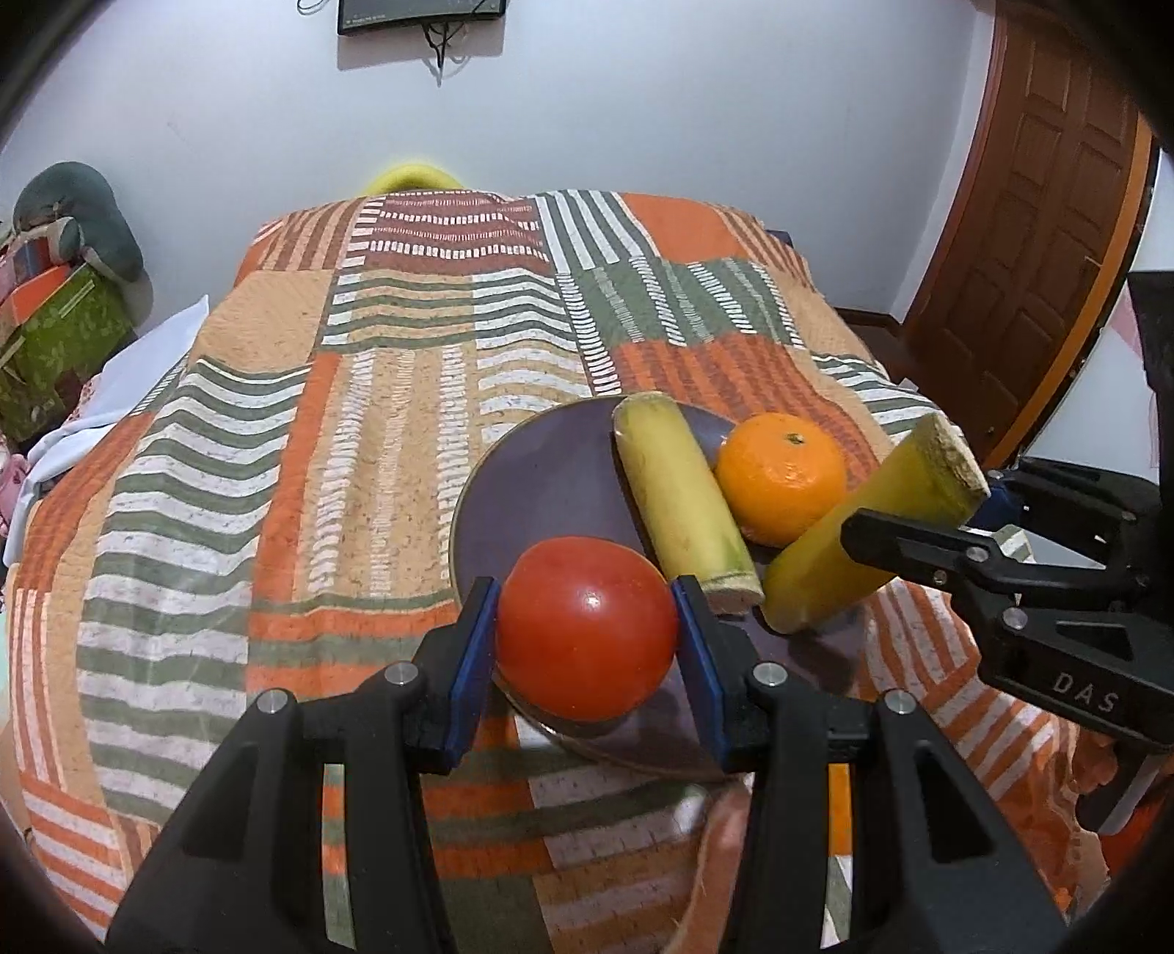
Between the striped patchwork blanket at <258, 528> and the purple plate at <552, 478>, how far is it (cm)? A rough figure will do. approx. 15 cm
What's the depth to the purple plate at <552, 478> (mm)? approx. 211 mm
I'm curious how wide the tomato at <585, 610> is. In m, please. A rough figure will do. approx. 0.04 m
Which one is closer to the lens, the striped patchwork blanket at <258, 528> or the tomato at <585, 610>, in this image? the tomato
